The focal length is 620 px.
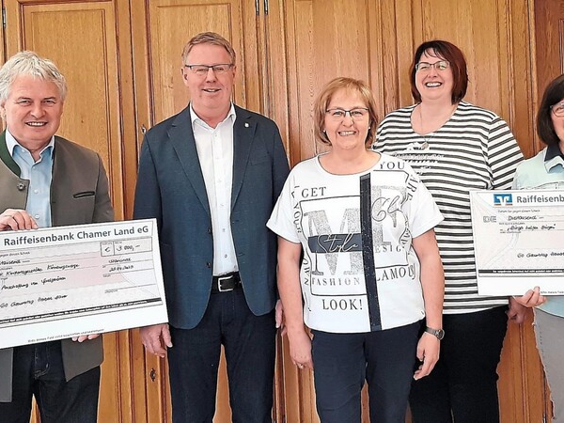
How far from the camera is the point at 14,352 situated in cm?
175

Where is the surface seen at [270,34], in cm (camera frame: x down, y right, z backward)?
(-77, -5, -268)

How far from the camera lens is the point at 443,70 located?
7.26ft

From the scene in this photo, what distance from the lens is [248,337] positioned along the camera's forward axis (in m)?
2.09

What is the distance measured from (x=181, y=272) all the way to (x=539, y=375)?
5.34 ft

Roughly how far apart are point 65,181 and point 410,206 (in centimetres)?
104

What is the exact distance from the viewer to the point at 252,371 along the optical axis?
2102 mm

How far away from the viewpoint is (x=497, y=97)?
2.61 m

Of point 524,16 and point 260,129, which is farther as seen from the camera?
point 524,16

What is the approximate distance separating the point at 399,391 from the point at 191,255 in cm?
79

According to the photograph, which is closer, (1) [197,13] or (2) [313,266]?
(2) [313,266]

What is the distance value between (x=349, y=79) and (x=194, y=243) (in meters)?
0.74

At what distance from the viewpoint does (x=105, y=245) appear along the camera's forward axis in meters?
1.84

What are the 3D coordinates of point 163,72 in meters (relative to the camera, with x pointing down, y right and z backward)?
(-0.61, -0.52, -2.71)

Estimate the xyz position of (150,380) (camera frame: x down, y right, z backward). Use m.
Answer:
(0.75, -0.58, -2.75)

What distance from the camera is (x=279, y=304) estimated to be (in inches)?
83.5

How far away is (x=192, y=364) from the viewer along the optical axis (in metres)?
2.09

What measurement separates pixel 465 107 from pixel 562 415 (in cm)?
111

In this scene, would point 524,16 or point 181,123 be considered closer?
point 181,123

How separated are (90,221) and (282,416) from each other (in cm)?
131

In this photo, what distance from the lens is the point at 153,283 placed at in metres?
1.90
